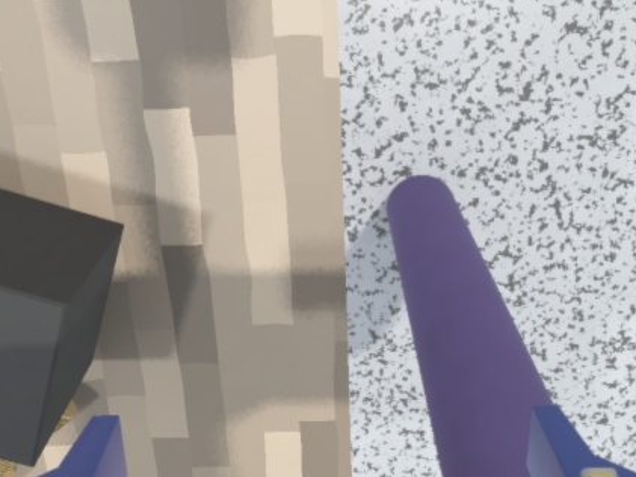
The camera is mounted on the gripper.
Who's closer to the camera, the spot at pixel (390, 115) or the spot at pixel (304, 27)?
the spot at pixel (304, 27)
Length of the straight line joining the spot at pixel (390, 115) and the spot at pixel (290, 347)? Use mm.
681 mm
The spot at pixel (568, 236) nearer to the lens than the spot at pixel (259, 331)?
no
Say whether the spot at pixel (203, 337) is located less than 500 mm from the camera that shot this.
yes
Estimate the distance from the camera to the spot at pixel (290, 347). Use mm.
245 mm
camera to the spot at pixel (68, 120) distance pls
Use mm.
215 mm
